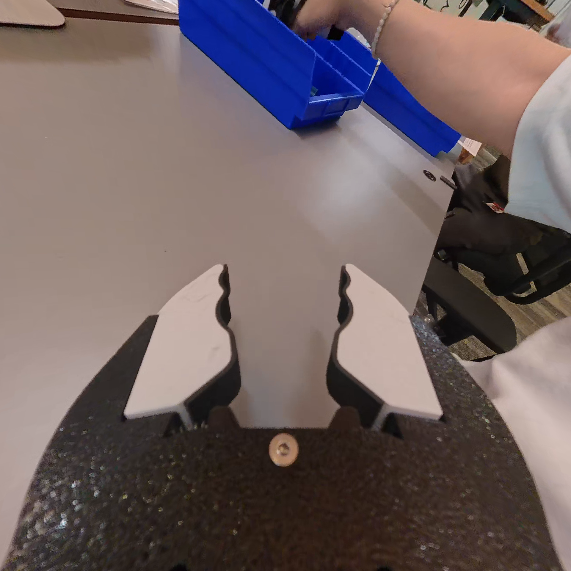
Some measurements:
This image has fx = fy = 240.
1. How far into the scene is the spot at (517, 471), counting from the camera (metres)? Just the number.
0.049
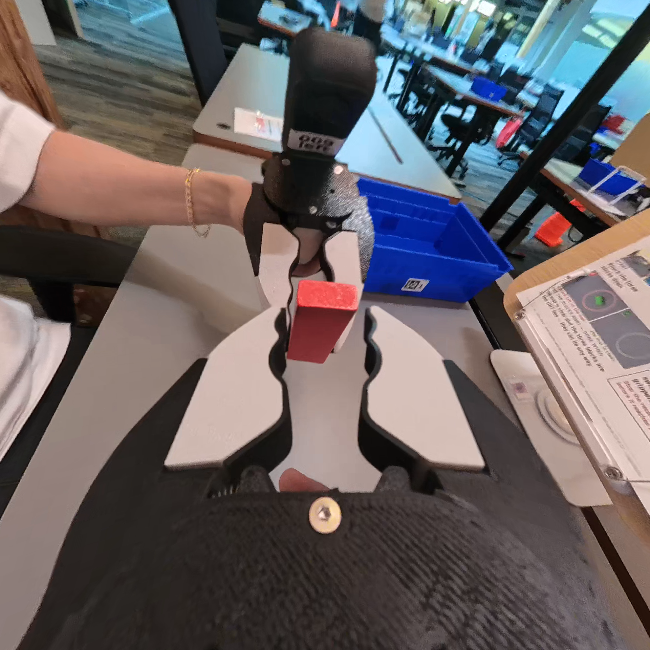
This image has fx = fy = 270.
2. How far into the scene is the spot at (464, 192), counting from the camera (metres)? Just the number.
3.150
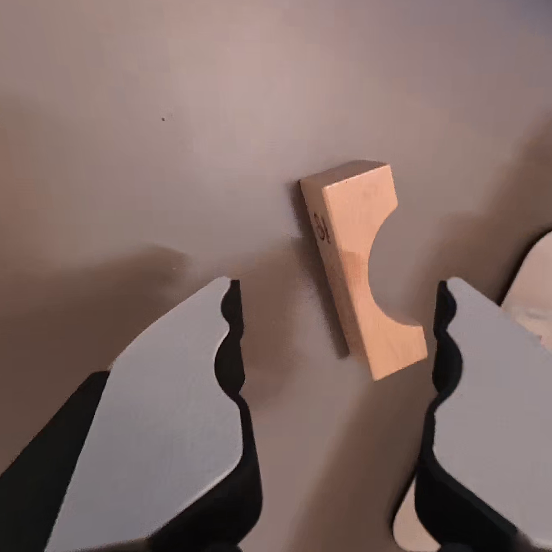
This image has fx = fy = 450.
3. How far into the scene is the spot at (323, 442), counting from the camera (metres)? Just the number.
0.238
